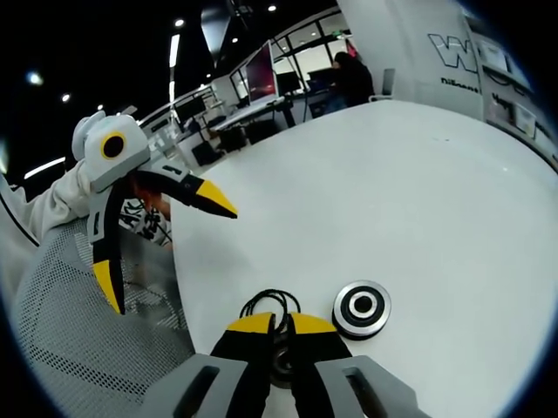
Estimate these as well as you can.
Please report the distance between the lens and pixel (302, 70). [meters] 2.632 meters from the camera.
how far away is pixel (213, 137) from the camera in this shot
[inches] Roughly 127.2 inches from the viewpoint.
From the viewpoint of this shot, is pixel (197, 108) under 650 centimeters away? Yes.
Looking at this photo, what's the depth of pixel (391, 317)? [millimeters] About 109 millimeters.
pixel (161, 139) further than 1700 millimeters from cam Yes.
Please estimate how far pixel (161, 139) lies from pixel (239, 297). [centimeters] I get 499.1 centimeters.
